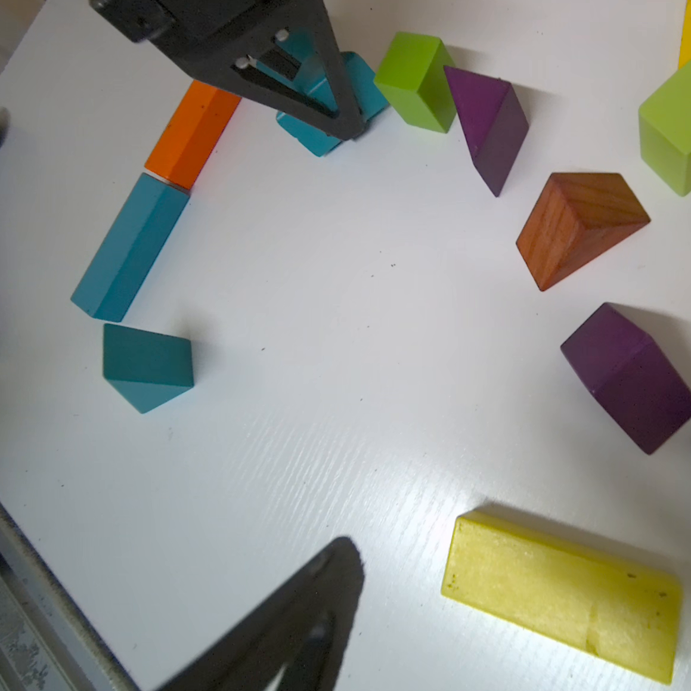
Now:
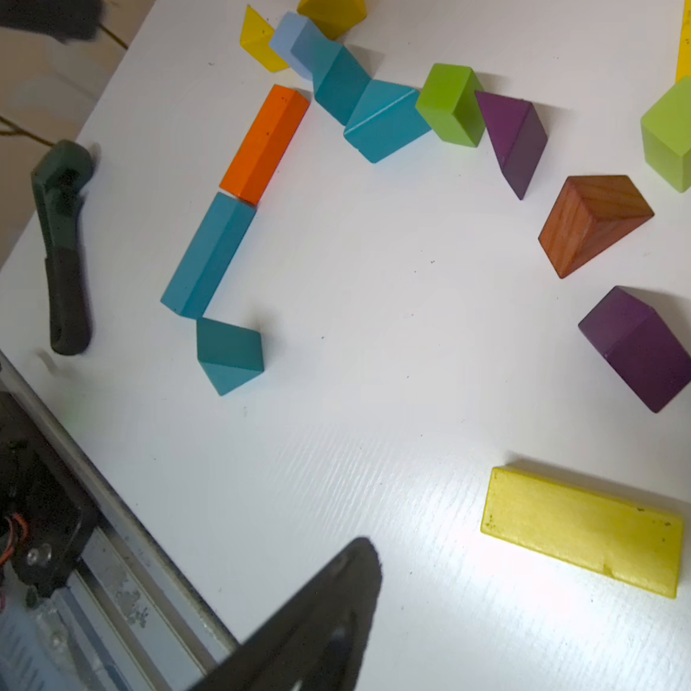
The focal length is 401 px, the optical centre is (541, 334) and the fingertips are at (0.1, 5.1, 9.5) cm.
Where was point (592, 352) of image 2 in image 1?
[575, 380]
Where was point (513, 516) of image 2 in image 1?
[479, 576]
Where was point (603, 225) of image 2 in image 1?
[591, 233]
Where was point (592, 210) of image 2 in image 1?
[579, 214]
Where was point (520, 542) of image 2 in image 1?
[488, 609]
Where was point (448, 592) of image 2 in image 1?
[403, 659]
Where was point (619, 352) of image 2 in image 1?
[609, 387]
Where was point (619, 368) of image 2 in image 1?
[606, 401]
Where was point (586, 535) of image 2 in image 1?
[567, 604]
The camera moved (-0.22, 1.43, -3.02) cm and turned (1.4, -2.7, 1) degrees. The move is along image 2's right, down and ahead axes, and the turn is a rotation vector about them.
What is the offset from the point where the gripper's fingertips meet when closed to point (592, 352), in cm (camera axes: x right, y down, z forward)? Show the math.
Same point in image 1: (575, 380)
Lens distortion: small
Without the rotation = (575, 380) rotated by (-1.4, 2.7, -1) degrees = (595, 389)
Disparity in y = 389 - 352 = 37 px
Pixels from centre = 389 - 334 = 55 px
Depth = (focal length * move down - pixels from centre * move ahead) / disparity = (401 * 1.43 - 55 * (-3.02)) / 37 = (573.43 - (-166.1)) / 37 = 739.53 / 37 = 20.0 cm
Right of the camera = (x - centre x) * depth / focal length = (592 - 541) * 20.0 / 401 = 2.5 cm
Down from the camera = (y - centre y) * depth / focal length = (352 - 334) * 20.0 / 401 = 0.9 cm
Offset = (right, down, depth) - fingertips = (2.5, 0.9, 20.0) - (0.1, 5.1, 9.5) = (2.4, -4.2, 10.5) cm
Between the fingers? no
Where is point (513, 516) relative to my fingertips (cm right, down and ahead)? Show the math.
Same point in image 1: (479, 576)
Lens distortion: small
Without the rotation = (479, 576) rotated by (-1.4, 2.7, -1) degrees = (502, 589)
Disparity in y = 589 - 516 = 73 px
Pixels from centre = 589 - 334 = 255 px
Depth = (focal length * move down - pixels from centre * move ahead) / disparity = (401 * 1.43 - 255 * (-3.02)) / 73 = (573.43 - (-770.1)) / 73 = 1343.53 / 73 = 18.4 cm
Right of the camera ~ -1.3 cm
Down from the camera ~ 7.8 cm
Offset = (right, down, depth) - fingertips = (-1.3, 7.8, 18.4) - (0.1, 5.1, 9.5) = (-1.4, 2.7, 8.9) cm
Between the fingers? no
